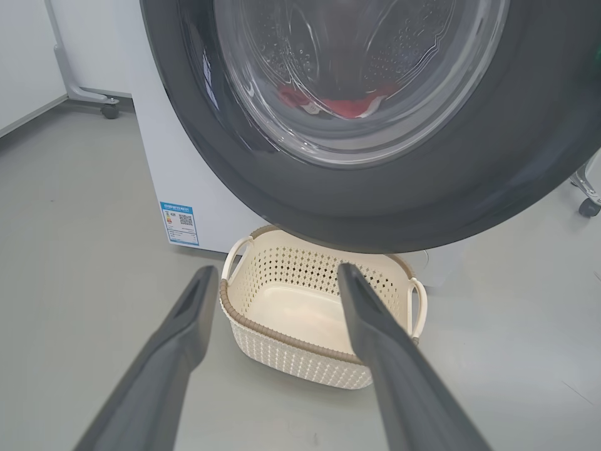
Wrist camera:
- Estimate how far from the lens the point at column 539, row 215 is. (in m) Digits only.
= 0.969
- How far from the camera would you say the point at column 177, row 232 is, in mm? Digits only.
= 614
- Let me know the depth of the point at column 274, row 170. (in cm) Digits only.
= 44.9
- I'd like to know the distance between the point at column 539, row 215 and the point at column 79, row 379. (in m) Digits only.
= 1.219
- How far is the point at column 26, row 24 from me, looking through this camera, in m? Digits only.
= 0.837
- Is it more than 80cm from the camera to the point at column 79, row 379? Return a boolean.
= false
